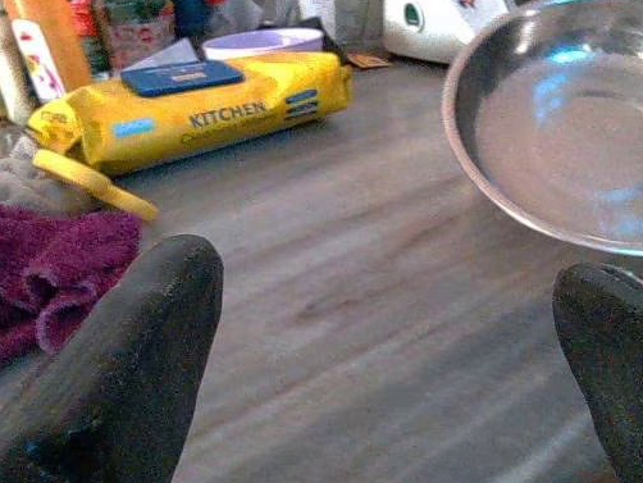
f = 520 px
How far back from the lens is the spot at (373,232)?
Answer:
about 28.1 cm
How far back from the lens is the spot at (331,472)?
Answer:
about 15.6 cm
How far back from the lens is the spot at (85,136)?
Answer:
about 34.6 cm
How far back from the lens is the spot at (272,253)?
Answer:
about 27.3 cm
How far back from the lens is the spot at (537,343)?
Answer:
about 19.4 cm
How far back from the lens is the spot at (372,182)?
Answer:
about 34.1 cm
